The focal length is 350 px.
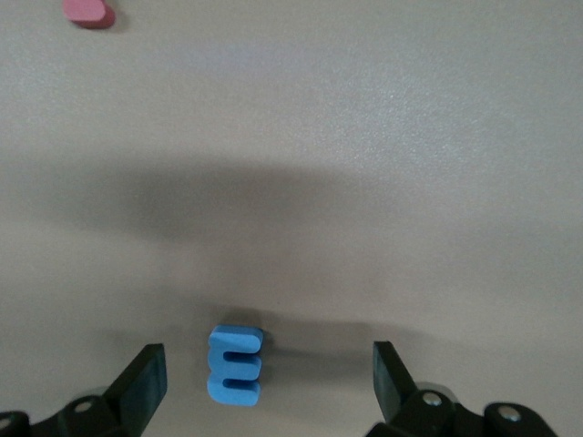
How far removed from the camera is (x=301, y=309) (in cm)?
16.2

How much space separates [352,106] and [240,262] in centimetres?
8.3

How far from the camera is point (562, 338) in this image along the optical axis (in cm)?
16.0

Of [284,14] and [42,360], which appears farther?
[42,360]

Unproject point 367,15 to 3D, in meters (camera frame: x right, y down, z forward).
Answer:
(0.030, -0.082, 0.141)

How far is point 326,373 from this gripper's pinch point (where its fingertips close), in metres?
0.030

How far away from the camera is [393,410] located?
119 mm

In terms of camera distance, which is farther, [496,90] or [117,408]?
[496,90]

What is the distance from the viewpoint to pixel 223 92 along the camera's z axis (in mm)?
148

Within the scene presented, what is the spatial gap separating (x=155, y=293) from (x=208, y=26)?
4.68 inches

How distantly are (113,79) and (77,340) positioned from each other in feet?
0.403

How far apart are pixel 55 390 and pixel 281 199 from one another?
0.148 meters

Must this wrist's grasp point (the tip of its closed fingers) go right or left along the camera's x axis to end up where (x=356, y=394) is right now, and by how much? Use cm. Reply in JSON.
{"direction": "right", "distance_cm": 4.1}

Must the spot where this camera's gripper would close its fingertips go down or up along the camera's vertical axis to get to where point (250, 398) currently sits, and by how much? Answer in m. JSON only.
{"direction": "down", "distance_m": 0.020}

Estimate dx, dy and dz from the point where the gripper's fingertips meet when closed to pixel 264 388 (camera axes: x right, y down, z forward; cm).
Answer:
(-0.3, 2.2, 0.6)

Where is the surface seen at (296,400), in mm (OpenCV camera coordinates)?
(1, 87, 170)

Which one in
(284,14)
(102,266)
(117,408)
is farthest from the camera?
(102,266)

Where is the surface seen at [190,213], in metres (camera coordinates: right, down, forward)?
(-0.046, -0.003, 0.156)

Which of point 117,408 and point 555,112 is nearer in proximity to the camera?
point 117,408

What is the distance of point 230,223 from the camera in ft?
0.514

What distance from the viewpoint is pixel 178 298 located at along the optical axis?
0.536 ft

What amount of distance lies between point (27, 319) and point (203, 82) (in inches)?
5.50

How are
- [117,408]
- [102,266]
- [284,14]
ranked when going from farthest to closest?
[102,266]
[284,14]
[117,408]

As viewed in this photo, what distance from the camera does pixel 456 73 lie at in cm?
14.3

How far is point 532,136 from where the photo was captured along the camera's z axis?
0.480 feet

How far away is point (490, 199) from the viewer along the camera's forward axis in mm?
151

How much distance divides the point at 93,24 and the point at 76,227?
0.283 ft
